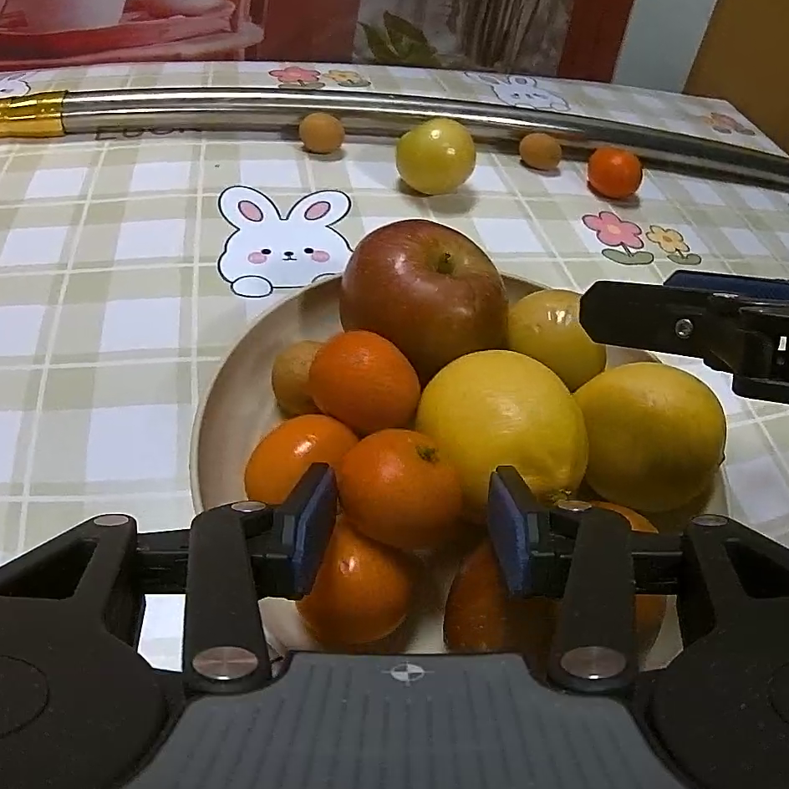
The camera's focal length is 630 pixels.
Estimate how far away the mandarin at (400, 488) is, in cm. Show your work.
Real span ≈ 2.9 cm
Edges: (381, 543), (421, 434)
Apparent span = √((421 - 381)² + (543 - 434)²) = 116 px
Depth = focal length · real span / apparent span = 630 · 2.9 / 116 = 15.8 cm
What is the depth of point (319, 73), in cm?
50.3
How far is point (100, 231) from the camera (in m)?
0.31
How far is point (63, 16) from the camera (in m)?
0.56
